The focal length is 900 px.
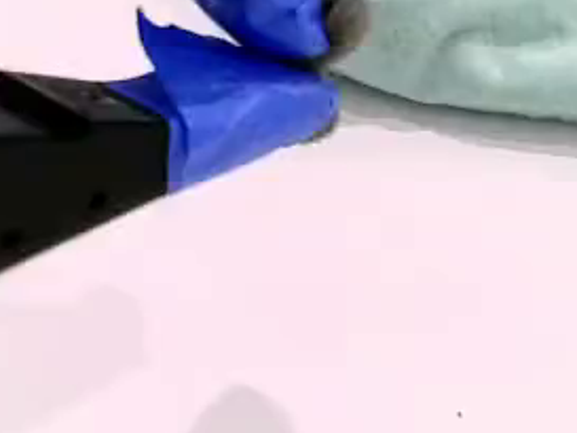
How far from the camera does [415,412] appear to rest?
14.6 centimetres

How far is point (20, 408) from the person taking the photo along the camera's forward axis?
15.9cm

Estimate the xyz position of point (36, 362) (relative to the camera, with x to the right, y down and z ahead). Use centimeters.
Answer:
(-4.0, 2.5, 16.6)

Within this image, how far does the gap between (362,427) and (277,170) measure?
7.0 cm

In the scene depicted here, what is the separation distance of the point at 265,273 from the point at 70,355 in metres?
0.035

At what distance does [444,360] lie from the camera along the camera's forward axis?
0.153 meters

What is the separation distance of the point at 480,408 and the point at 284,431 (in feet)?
0.099

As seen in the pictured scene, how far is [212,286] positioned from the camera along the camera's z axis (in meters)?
0.174

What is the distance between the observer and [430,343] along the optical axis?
0.513ft

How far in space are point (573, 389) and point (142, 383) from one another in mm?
69

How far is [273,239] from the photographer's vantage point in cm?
18.1

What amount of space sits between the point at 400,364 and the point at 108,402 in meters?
0.046

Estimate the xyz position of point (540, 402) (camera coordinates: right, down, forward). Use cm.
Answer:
(3.9, 3.2, 14.4)

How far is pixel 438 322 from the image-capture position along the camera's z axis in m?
0.159

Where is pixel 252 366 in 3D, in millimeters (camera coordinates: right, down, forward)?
(-5, 26, 158)

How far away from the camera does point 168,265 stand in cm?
18.0

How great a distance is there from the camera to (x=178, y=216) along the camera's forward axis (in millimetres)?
190
